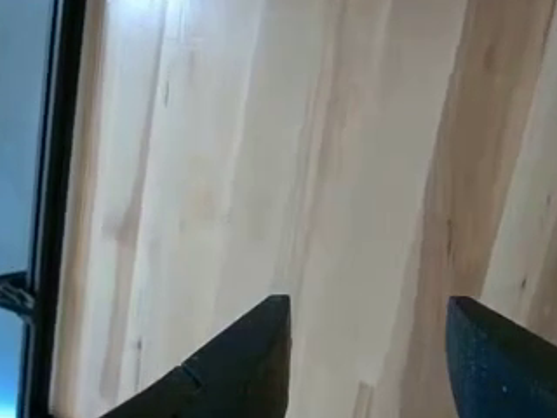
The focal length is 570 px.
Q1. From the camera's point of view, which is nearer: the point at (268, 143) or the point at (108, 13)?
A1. The point at (268, 143)

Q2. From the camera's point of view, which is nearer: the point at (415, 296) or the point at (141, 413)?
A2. The point at (141, 413)

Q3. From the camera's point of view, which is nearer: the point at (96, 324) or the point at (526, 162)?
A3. The point at (526, 162)

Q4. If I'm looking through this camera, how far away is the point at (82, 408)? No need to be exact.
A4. About 51 cm

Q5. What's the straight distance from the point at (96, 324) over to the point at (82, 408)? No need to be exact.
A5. About 8 cm

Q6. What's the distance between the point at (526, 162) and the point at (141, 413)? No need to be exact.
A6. About 25 cm

